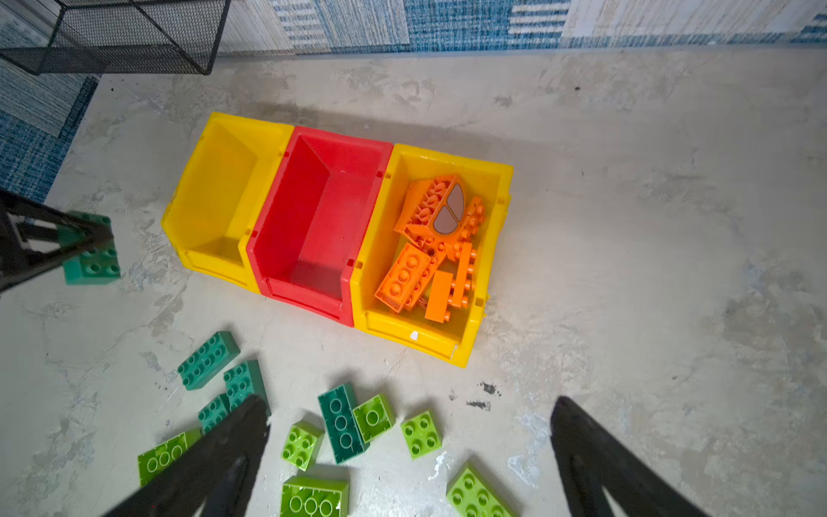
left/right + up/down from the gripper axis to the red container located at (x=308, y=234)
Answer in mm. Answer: 125 to the left, 60 down
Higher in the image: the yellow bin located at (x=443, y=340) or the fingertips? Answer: the yellow bin located at (x=443, y=340)
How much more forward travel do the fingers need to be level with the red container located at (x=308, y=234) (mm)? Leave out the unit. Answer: 287
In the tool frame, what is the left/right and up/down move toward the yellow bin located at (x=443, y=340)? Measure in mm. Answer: 36 to the right, 105 down
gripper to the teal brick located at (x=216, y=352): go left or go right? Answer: left
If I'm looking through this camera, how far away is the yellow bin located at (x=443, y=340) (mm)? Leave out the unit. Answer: 276
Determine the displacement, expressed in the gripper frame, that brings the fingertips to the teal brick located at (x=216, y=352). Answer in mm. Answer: 222 to the left, 162 down, 197 forward
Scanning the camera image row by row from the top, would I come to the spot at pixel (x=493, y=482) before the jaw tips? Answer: no
